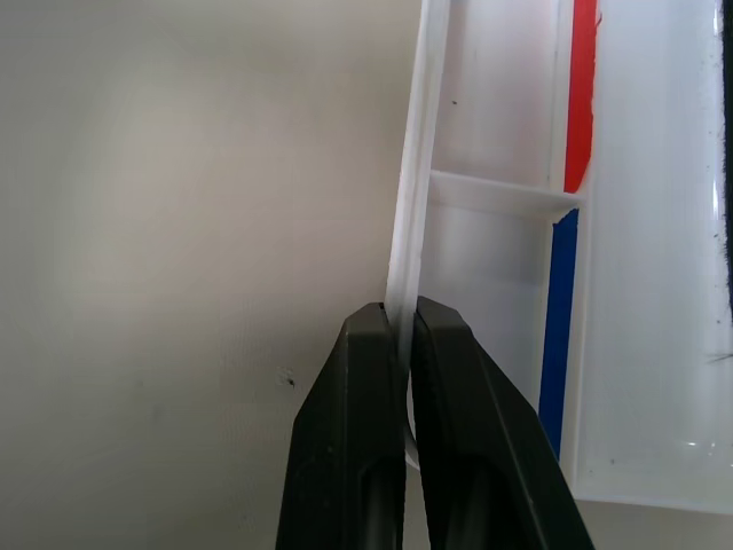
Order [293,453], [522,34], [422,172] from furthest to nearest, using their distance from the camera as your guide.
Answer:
[522,34], [422,172], [293,453]

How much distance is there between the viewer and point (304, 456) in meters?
0.06

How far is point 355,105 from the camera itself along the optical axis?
0.431ft

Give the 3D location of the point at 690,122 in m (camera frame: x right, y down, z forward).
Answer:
(0.085, -0.040, 0.115)

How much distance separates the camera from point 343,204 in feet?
0.41

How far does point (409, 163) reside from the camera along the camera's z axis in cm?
9.3

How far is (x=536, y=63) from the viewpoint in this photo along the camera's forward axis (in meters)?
0.12

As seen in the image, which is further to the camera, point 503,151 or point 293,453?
point 503,151

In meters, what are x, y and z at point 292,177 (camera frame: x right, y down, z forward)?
(-0.019, -0.027, 0.126)

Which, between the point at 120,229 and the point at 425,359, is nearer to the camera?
the point at 425,359

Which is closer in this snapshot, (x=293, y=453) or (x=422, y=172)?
(x=293, y=453)

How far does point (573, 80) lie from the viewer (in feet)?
0.40

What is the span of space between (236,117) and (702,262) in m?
0.13

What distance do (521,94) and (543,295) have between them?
56mm

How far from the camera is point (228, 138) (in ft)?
0.42

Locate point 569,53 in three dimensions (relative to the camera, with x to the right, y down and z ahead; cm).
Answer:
(5.8, -6.2, 12.4)

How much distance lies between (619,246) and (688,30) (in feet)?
0.21

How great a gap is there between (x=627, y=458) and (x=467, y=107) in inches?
3.66

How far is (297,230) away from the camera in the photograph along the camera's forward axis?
122mm

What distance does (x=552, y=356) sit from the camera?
0.345ft

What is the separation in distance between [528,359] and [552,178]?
0.05 metres

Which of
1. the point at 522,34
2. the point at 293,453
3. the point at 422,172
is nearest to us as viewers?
the point at 293,453

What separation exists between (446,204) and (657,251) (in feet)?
0.17
